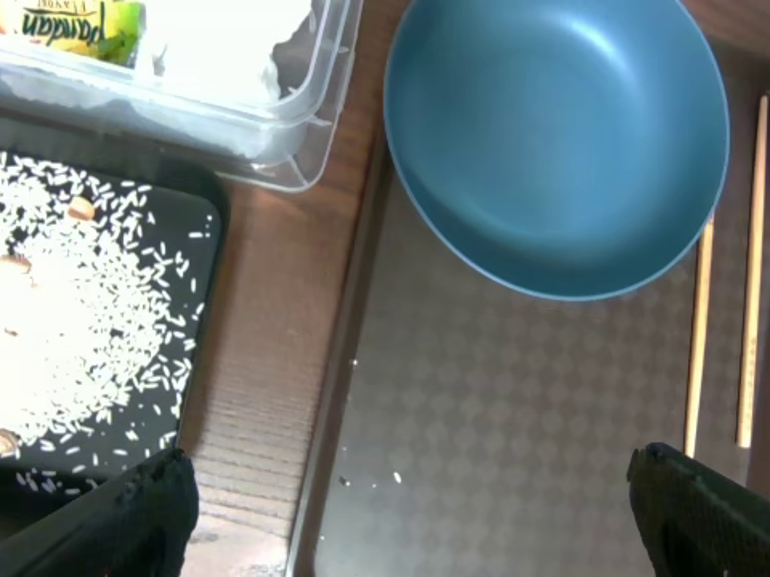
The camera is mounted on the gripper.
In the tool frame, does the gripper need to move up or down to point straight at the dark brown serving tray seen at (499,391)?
Down

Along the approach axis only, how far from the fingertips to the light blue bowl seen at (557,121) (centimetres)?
27.2 cm

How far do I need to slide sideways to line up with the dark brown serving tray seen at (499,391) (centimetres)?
5.4 cm to the right

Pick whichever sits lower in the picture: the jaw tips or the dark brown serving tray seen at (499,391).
The jaw tips

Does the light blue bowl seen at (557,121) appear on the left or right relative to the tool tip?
Right

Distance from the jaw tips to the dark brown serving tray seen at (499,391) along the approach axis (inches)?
7.3 in

